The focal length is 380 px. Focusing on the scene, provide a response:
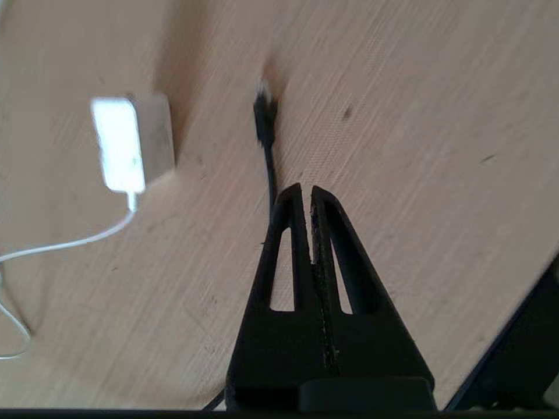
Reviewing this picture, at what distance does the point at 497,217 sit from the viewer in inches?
9.57

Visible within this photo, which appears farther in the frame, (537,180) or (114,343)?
(114,343)

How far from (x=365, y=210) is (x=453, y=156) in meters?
0.066

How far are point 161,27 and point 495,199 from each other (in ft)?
0.876

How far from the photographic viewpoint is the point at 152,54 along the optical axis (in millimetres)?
290

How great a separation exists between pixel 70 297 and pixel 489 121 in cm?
34.1

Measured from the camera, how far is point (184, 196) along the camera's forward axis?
28.6 cm

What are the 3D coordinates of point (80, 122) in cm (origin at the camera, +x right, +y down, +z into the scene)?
(-16.0, -7.0, 30.4)

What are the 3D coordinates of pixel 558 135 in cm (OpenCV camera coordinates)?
(17.2, -4.5, 23.5)

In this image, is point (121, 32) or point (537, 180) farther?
point (121, 32)

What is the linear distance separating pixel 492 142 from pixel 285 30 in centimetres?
15.9

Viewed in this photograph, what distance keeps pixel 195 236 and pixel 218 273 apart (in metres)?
0.033

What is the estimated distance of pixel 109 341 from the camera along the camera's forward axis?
30.5 centimetres

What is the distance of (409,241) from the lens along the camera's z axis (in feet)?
0.835

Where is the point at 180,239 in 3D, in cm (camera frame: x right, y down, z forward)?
(-7.5, 2.3, 28.7)

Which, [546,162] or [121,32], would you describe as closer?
[546,162]

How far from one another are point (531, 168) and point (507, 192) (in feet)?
0.067

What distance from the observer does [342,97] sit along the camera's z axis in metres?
0.262

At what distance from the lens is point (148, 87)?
29.1cm

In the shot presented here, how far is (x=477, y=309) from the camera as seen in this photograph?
24.6 centimetres

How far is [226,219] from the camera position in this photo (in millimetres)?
280
